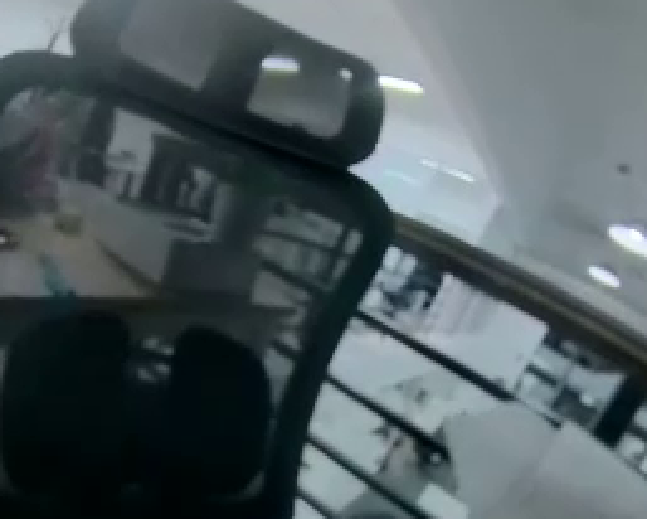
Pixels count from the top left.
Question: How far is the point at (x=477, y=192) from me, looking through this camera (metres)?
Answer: I'd estimate 5.189 m.

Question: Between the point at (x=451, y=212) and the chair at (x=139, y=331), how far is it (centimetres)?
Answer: 519.2 cm

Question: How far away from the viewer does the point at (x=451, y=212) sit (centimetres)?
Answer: I'd say 517.0 cm.

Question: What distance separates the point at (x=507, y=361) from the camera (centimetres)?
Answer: That's 469.1 cm.

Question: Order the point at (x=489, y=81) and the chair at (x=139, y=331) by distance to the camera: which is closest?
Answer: The chair at (x=139, y=331) is closer.

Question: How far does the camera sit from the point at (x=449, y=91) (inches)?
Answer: Around 109.4 in.

